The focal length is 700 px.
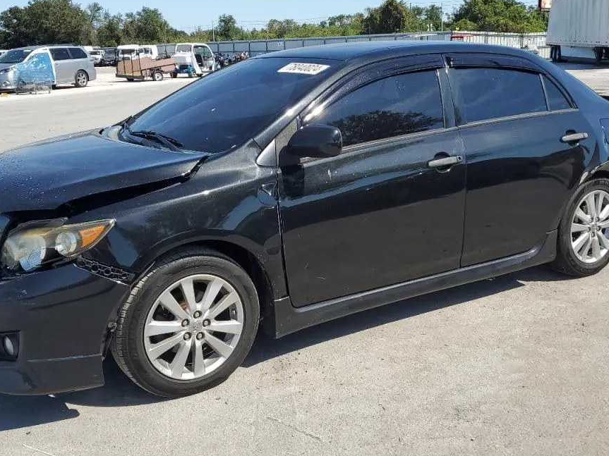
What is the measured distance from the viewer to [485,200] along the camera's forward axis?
4347 mm

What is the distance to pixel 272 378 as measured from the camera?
12.3 feet

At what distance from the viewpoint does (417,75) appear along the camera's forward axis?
4.24 meters

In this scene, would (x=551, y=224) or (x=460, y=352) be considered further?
(x=551, y=224)

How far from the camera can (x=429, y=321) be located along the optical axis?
4.43 metres

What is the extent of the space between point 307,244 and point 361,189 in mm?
440

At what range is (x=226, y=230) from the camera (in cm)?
345

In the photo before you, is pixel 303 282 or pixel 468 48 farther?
pixel 468 48

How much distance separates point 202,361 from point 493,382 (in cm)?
151

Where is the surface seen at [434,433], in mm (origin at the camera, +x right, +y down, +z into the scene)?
(593, 937, 3208)

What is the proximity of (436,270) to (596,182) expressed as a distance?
5.05 ft

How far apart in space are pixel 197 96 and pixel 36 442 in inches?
93.0

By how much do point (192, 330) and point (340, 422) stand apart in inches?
33.2

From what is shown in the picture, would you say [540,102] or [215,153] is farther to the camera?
[540,102]

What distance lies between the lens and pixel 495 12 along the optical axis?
67.2 m

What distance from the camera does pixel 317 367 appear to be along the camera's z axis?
3.86 metres

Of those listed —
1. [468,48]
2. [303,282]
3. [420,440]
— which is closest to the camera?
[420,440]

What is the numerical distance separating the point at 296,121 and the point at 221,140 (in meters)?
0.42

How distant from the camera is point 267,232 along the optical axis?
141 inches

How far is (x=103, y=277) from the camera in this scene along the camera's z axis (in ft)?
10.4

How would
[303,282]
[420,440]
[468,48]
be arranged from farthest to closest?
[468,48]
[303,282]
[420,440]

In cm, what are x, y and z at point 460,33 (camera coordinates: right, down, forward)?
(962, -1202, 4334)

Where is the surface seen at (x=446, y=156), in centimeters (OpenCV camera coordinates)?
(84, -43, 416)
